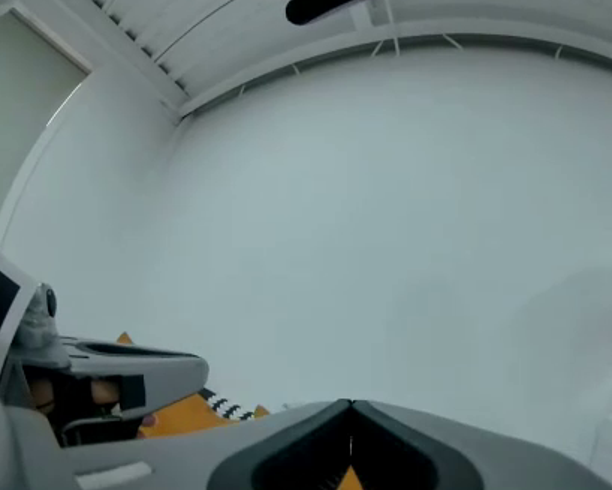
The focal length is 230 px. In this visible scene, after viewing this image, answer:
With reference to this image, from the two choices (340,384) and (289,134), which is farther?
(289,134)

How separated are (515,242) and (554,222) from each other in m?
0.153

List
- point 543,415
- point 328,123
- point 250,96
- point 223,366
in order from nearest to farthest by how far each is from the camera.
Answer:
point 543,415, point 223,366, point 328,123, point 250,96

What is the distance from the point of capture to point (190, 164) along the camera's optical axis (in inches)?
60.59

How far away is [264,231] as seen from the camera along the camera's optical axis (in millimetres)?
901

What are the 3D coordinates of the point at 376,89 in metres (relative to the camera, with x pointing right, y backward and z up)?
(0.313, -1.035, 0.804)

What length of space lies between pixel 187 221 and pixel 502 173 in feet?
4.677

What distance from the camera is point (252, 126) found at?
54.40 inches

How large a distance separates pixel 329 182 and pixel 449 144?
462 millimetres

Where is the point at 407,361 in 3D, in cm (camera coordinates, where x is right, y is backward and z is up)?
(24.7, -46.9, -28.8)

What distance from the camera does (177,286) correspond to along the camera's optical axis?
1037 millimetres

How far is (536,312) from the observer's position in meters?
0.361

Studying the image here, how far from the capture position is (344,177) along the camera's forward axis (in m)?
0.838

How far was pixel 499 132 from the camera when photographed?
627mm

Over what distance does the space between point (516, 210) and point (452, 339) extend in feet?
1.439

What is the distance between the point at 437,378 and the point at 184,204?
58.31 inches

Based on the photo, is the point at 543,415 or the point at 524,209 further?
the point at 524,209

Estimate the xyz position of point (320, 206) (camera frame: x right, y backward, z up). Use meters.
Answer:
(0.051, -0.824, 0.141)

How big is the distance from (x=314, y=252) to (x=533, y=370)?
0.712 meters

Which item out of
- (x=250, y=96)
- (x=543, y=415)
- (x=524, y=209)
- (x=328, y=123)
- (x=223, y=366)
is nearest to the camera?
(x=543, y=415)

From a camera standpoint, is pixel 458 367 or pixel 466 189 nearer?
pixel 458 367

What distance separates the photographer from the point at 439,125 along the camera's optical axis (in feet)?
2.495

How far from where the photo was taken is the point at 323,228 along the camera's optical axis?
773mm
